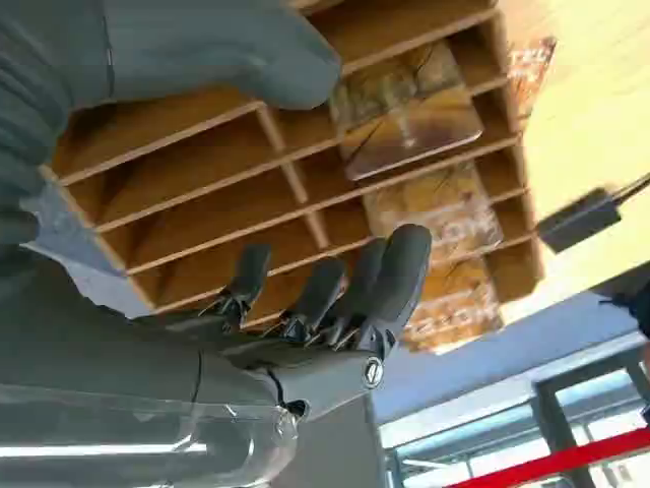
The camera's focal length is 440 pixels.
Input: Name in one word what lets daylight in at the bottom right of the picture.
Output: Window
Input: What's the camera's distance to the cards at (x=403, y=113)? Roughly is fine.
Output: 7 inches
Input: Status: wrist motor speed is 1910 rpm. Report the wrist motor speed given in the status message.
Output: 1910 rpm
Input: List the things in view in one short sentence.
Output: A dark robotic hand, a wooden rack with compartments, several printed cards, a small black device with a cable, a red strip and windows are in view.
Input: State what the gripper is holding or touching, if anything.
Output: Nothing visible
